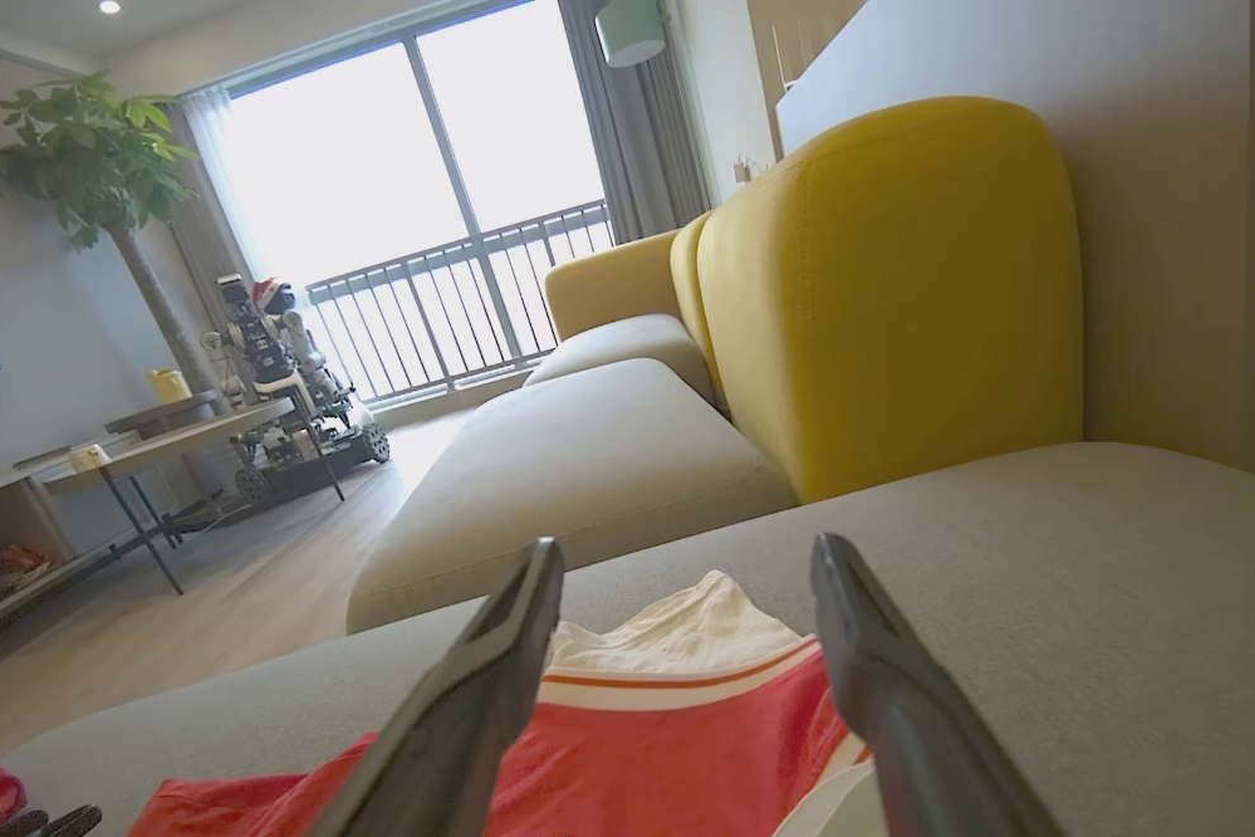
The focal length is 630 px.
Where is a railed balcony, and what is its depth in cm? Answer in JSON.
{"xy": [462, 302], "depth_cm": 342.8}
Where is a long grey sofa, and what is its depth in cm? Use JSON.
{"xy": [1128, 602], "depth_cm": 31.2}
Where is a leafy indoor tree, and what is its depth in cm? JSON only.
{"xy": [84, 164], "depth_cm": 226.8}
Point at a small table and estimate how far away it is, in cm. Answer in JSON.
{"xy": [177, 439], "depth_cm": 195.0}
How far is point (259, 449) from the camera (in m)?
2.678
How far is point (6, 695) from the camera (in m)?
1.501
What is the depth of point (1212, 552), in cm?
33.3
